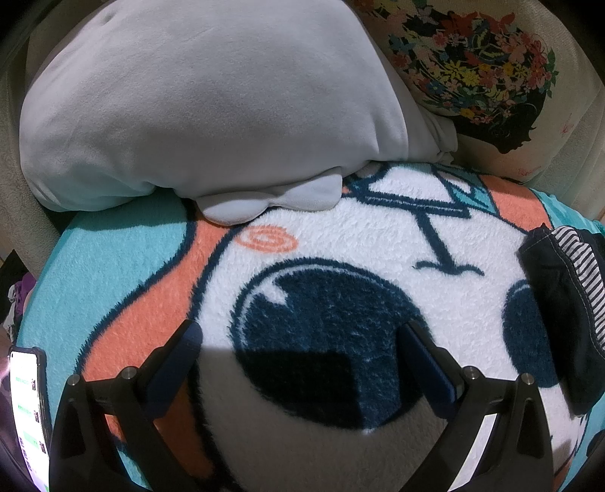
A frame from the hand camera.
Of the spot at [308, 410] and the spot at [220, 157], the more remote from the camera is the spot at [220, 157].
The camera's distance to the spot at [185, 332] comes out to 9.3 cm.
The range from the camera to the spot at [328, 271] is 13.0 cm.
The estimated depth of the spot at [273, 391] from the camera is 9.1 cm.
